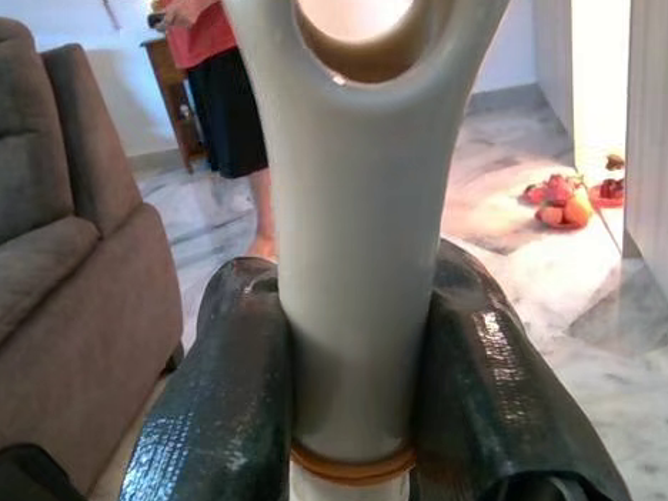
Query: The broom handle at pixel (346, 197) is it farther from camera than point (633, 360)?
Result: No.
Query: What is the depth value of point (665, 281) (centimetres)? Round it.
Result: About 122 centimetres.
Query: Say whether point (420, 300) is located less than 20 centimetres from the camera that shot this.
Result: Yes.
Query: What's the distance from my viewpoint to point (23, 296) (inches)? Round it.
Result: About 36 inches.
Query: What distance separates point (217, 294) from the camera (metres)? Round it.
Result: About 0.09 metres.
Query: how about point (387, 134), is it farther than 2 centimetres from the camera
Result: Yes.
